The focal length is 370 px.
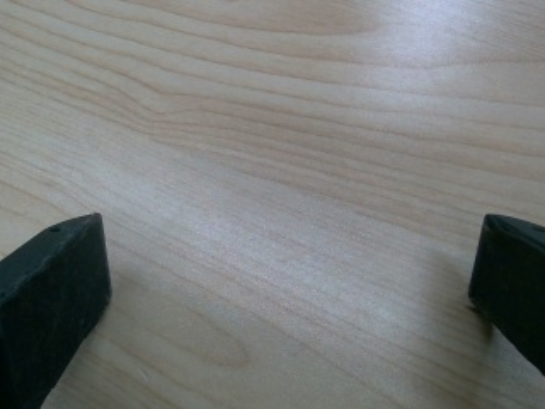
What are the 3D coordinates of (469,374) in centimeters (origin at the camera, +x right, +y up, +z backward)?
(4.6, -4.0, -8.8)

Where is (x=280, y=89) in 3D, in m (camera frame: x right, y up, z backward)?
(0.002, 0.040, -0.128)

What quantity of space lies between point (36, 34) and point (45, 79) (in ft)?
0.082

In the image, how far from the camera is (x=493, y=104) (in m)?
0.128

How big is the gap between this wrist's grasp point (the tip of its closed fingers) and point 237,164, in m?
0.026

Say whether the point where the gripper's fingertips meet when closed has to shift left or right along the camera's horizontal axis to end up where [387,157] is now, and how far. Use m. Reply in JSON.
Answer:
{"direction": "right", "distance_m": 0.031}

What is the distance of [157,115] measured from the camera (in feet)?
0.395

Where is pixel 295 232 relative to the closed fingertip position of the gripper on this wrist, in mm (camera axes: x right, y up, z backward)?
(2, 1, 9)

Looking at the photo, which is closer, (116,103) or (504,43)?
(116,103)

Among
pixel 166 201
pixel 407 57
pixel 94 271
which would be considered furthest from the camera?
pixel 407 57

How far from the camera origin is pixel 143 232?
0.333ft

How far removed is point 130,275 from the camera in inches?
3.77

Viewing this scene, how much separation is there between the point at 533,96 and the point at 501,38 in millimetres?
30

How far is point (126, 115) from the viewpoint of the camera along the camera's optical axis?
12.0 centimetres

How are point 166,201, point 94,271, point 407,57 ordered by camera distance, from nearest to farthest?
point 94,271
point 166,201
point 407,57

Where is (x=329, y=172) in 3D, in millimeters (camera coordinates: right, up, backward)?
(17, 9, -112)

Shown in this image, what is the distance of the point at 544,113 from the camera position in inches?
4.99

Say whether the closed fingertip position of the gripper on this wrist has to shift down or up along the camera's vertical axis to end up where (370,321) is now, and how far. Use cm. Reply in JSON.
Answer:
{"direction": "down", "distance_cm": 2.0}

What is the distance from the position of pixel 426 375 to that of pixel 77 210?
0.101m

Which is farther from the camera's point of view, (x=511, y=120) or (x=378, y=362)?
(x=511, y=120)

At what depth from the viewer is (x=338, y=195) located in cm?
10.9

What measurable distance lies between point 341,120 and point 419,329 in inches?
2.63

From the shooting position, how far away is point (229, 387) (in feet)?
0.278

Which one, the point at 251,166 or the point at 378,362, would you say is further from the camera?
the point at 251,166

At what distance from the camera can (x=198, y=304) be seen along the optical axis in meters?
0.093
